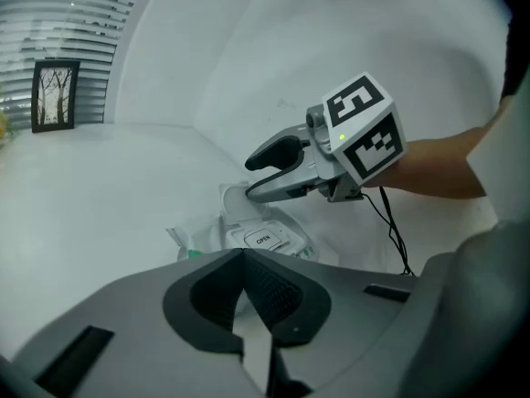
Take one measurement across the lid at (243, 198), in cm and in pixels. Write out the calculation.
Physical span ≈ 5.4 cm
Edge pixels: (242, 183), (246, 222)
Span in pixels = √((246 − 242)² + (222 − 183)²) = 39 px
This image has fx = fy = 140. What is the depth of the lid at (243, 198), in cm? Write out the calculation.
Depth = focal length × physical span ÷ span in pixels = 140 × 5.4 ÷ 39 = 19.4 cm
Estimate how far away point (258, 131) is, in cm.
36.7
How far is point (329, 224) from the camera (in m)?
0.306
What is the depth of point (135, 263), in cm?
10.7
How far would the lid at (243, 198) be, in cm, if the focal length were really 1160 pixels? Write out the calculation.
Depth = focal length × physical span ÷ span in pixels = 1160 × 5.4 ÷ 39 = 160.6 cm
